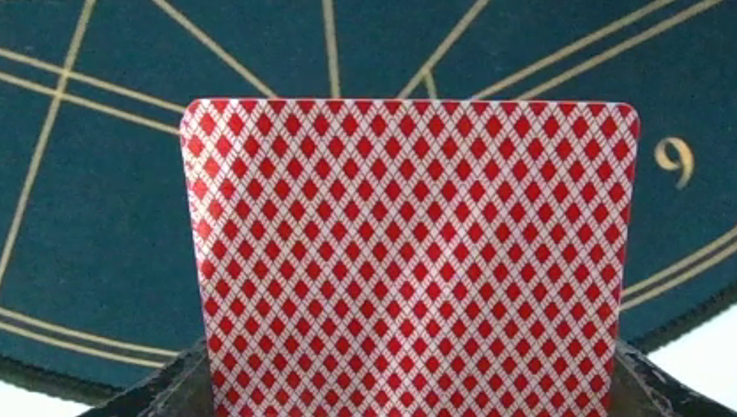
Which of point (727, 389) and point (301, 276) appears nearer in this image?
point (301, 276)

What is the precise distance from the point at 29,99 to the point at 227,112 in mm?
171

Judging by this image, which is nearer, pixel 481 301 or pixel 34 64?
pixel 481 301

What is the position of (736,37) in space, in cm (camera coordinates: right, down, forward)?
(12.4, -5.7, 25.1)

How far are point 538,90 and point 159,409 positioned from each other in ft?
0.609

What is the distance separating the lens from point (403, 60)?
25.1 cm

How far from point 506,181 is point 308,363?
41 millimetres

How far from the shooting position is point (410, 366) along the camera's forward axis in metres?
0.115

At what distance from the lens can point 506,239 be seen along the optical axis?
109 mm

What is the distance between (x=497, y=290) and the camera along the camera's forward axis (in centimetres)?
11.1

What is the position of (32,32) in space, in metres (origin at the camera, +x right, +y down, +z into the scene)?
(-0.105, -0.055, 0.249)

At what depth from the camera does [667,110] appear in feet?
0.830

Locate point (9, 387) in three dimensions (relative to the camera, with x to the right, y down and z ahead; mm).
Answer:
(-123, 62, 266)

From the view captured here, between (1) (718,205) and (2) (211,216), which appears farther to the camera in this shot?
(1) (718,205)

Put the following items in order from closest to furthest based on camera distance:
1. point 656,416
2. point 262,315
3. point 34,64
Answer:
point 656,416 → point 262,315 → point 34,64

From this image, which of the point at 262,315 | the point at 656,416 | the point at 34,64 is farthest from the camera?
the point at 34,64

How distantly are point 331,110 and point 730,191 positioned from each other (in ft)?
0.651

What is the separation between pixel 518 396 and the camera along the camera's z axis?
0.378ft

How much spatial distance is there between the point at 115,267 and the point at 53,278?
0.068ft

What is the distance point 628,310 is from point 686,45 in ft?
0.302

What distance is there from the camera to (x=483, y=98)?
0.253 meters

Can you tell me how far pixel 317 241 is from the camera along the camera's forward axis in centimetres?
11.1

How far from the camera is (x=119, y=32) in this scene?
0.249 meters
